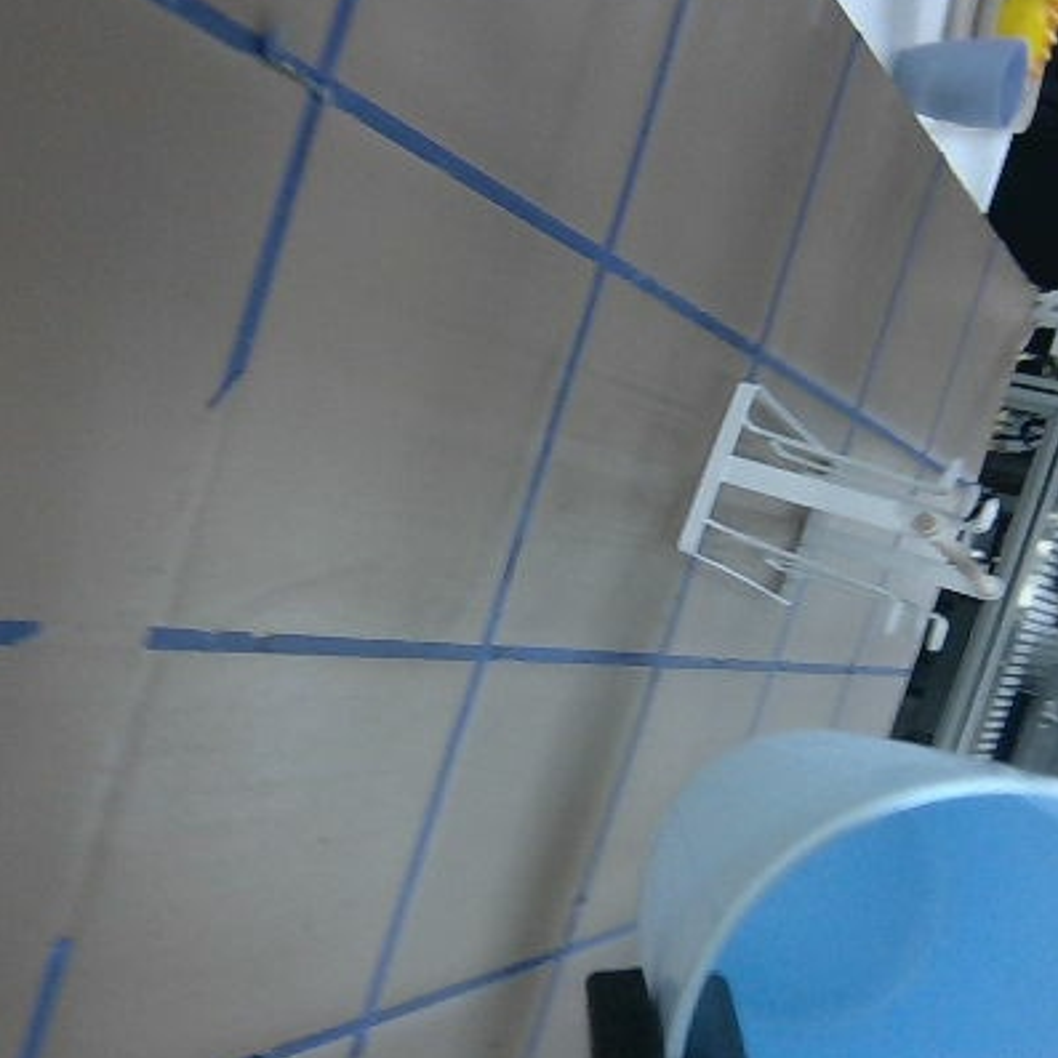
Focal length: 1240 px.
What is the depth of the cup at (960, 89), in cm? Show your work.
Actual span ≈ 6.9 cm
Endpoints: (960, 41), (960, 123)
Span in pixels = 123 - 41 = 82 px
Distance from the camera = focal length · actual span / span in pixels = 1240 · 6.9 / 82 = 104.3 cm
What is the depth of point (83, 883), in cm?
53.2
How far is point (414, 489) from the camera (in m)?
0.64
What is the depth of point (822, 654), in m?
1.25
